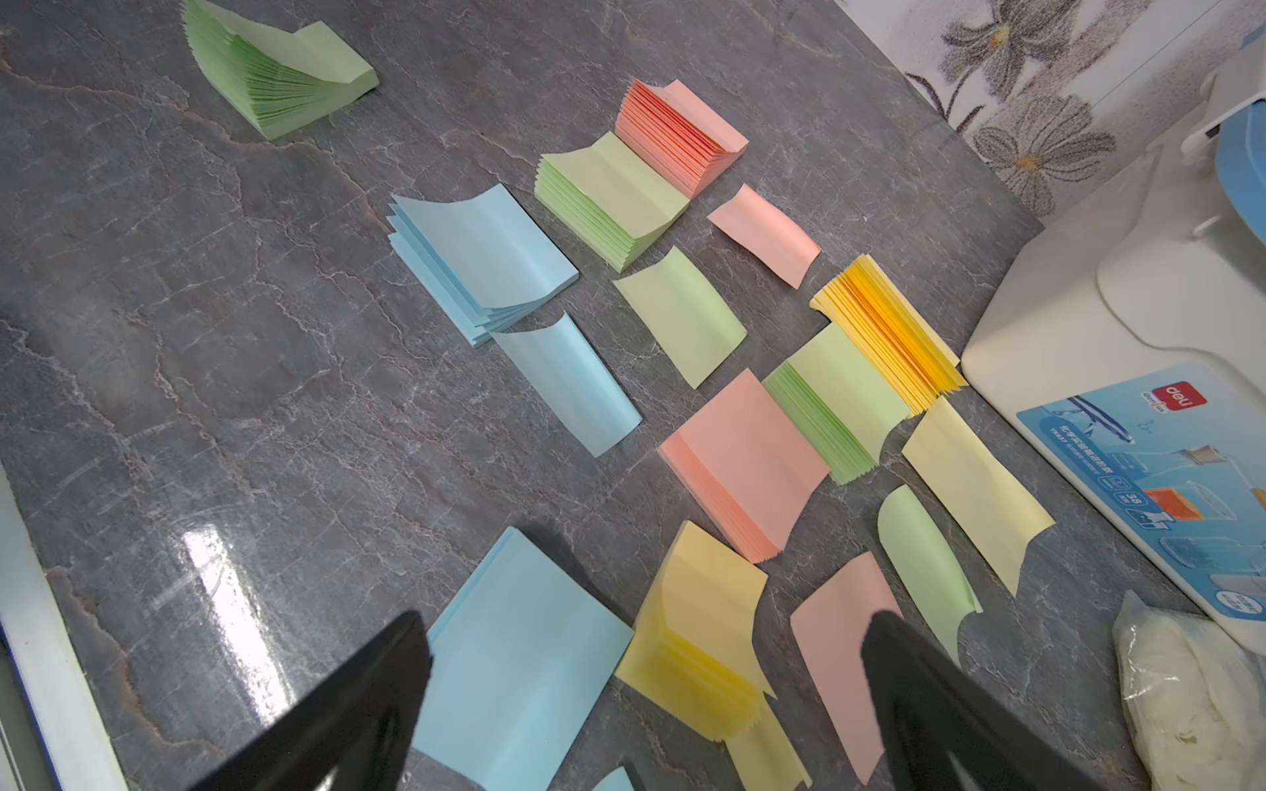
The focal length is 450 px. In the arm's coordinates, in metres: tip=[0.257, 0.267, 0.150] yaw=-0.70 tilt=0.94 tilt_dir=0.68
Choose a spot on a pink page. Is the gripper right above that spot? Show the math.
Pink page: at (749, 218)
Where the gripper would land: (578, 625)
Offset right in the picture ~ 0.114 m
Offset up in the picture ~ 0.263 m
Picture right, in the arm's axes = (cos(yaw), sin(yaw)) = (cos(-0.70), sin(-0.70)) = (0.765, -0.644)
Picture up, in the arm's axes = (-sin(yaw), cos(yaw)) = (0.644, 0.765)
Move = offset right * picture right + offset up * picture up = 0.114 * (0.765, -0.644) + 0.263 * (0.644, 0.765) = (0.257, 0.128) m
New position = tip + move = (0.257, 0.267) + (0.257, 0.128) = (0.514, 0.395) m
Distance to move = sqrt(0.257**2 + 0.128**2) = 0.287 m
Lined up (within 0.02 m)? 0.287 >= 0.02, so no
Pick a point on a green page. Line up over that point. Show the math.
Green page: at (916, 548)
Where the gripper would land: (578, 625)
Offset right in the picture ~ 0.208 m
Offset up in the picture ~ 0.040 m
Picture right, in the arm's axes = (cos(yaw), sin(yaw)) = (cos(-0.70), sin(-0.70)) = (0.765, -0.644)
Picture up, in the arm's axes = (-sin(yaw), cos(yaw)) = (0.644, 0.765)
Move = offset right * picture right + offset up * picture up = 0.208 * (0.765, -0.644) + 0.040 * (0.644, 0.765) = (0.185, -0.103) m
New position = tip + move = (0.257, 0.267) + (0.185, -0.103) = (0.442, 0.164) m
Distance to move = sqrt(0.185**2 + (-0.103)**2) = 0.212 m
Lined up to begin with (within 0.02 m)? 0.212 >= 0.02, so no
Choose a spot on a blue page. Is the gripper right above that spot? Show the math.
Blue page: at (556, 358)
Where the gripper would land: (578, 625)
Offset right in the picture ~ -0.022 m
Offset up in the picture ~ 0.135 m
Picture right, in the arm's axes = (cos(yaw), sin(yaw)) = (cos(-0.70), sin(-0.70)) = (0.765, -0.644)
Picture up, in the arm's axes = (-sin(yaw), cos(yaw)) = (0.644, 0.765)
Move = offset right * picture right + offset up * picture up = -0.022 * (0.765, -0.644) + 0.135 * (0.644, 0.765) = (0.070, 0.117) m
New position = tip + move = (0.257, 0.267) + (0.070, 0.117) = (0.327, 0.384) m
Distance to move = sqrt(0.070**2 + 0.117**2) = 0.136 m
Lined up (within 0.02 m)? 0.136 >= 0.02, so no
